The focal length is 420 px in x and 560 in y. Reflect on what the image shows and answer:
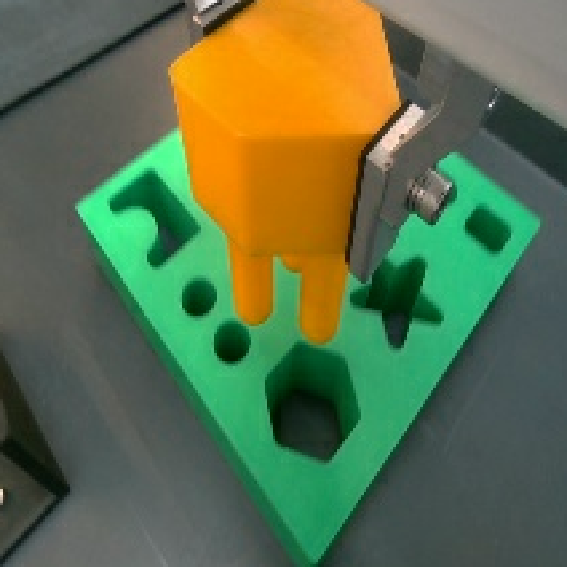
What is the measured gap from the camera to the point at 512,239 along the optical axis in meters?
0.28

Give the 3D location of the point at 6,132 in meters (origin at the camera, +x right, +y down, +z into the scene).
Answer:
(-0.261, -0.107, 0.381)

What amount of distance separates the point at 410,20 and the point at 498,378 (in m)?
0.27

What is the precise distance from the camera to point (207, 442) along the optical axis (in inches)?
10.45

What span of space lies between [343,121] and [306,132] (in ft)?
0.04

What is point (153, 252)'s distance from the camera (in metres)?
0.27

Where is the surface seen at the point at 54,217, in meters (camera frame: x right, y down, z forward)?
(-0.190, -0.041, 0.339)

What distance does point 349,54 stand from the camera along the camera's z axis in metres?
0.13

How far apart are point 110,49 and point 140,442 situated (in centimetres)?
33.4

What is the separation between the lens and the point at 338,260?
153 millimetres

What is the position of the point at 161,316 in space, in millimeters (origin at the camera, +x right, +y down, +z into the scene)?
(-72, 15, 246)

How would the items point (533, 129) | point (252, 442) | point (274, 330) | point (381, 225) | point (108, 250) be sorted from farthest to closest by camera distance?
point (533, 129) > point (108, 250) > point (274, 330) > point (252, 442) > point (381, 225)

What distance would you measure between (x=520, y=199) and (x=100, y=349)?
0.35 meters

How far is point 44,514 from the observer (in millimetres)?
241

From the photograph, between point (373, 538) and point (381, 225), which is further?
point (373, 538)

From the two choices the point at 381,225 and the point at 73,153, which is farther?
the point at 73,153

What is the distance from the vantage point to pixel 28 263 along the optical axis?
1.047 feet

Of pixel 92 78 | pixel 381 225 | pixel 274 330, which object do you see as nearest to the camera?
pixel 381 225

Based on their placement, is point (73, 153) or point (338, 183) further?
point (73, 153)

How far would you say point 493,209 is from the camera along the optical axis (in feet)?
0.95

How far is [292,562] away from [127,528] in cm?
9.8

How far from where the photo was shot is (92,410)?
0.27 meters

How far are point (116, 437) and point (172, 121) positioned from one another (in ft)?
0.75
